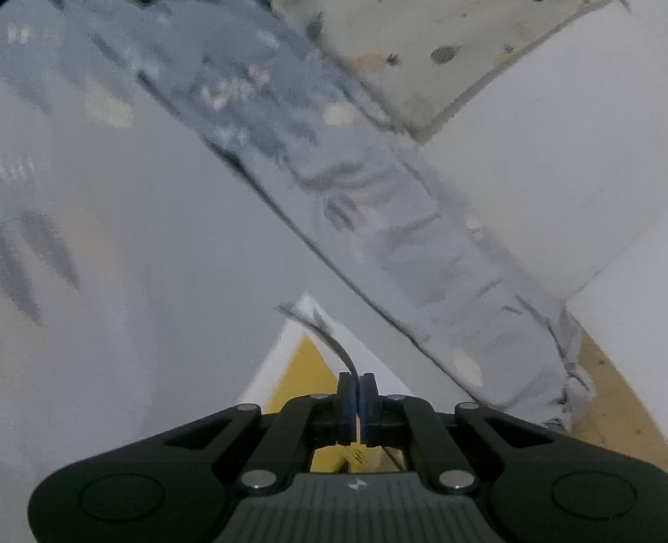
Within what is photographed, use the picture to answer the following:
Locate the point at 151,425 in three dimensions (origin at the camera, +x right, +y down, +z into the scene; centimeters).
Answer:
(-10.4, 8.3, 15.4)

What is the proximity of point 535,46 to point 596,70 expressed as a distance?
1.067 feet

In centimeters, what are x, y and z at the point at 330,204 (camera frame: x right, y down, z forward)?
(-0.8, -13.7, 67.8)

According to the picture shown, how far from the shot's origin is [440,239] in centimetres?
82.9

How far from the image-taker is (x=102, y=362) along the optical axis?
0.155 m

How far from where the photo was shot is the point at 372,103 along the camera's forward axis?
102.9 cm

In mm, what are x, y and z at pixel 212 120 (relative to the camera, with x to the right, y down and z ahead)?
(-215, -267, 523)

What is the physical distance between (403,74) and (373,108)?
0.705ft

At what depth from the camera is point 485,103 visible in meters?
1.078

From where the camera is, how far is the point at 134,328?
0.622 ft

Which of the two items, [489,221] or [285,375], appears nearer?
[285,375]

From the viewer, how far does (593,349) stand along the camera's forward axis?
997 millimetres

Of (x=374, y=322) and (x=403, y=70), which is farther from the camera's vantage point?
(x=403, y=70)

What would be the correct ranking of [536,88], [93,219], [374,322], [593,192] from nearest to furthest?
[93,219], [374,322], [536,88], [593,192]

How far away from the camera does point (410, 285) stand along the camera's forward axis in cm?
73.9

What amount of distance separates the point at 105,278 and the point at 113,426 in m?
0.103

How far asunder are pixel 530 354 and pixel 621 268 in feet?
3.041

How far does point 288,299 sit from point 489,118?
1.155 metres

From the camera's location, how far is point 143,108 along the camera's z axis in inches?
14.77

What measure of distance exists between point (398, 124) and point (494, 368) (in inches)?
33.00

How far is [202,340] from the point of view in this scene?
23.2 centimetres

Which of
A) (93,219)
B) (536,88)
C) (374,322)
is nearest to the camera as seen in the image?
(93,219)

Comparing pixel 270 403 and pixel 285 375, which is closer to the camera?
pixel 270 403
